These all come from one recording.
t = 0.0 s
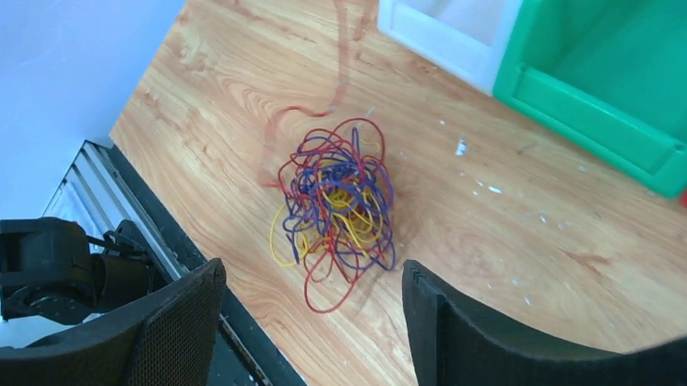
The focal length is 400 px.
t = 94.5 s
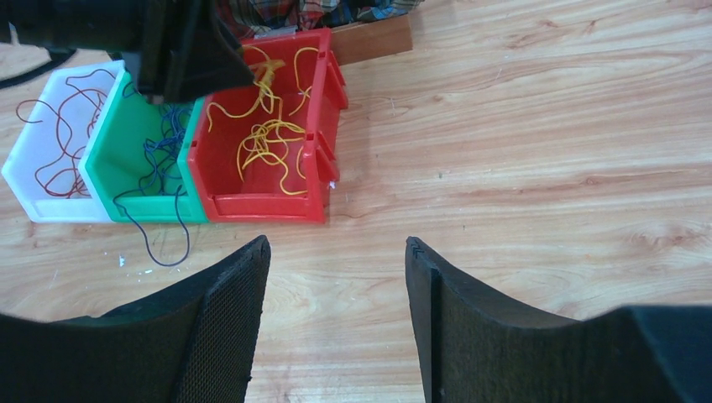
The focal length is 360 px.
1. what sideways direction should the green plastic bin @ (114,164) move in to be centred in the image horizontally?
right
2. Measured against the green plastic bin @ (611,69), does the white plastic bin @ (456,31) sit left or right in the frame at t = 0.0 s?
left
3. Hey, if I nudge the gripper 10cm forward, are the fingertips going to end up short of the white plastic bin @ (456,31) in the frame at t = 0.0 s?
yep
